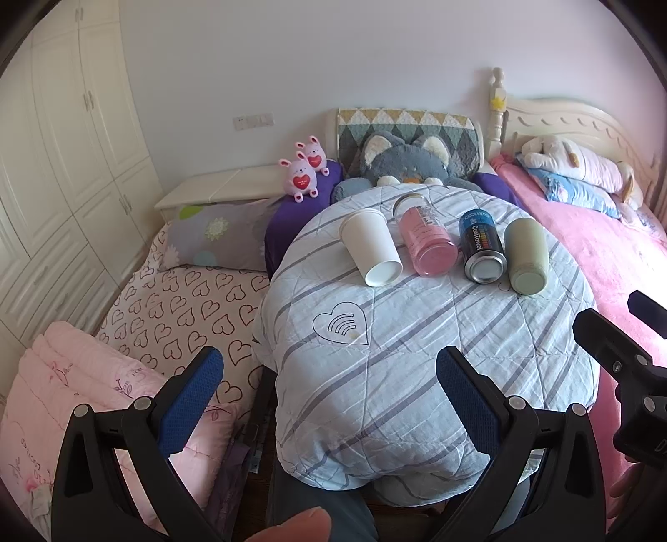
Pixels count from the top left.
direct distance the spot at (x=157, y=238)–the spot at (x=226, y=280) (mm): 666
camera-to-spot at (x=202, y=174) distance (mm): 1542
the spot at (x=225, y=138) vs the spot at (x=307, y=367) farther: spot at (x=225, y=138)
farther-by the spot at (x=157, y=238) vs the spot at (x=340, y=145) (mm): 185
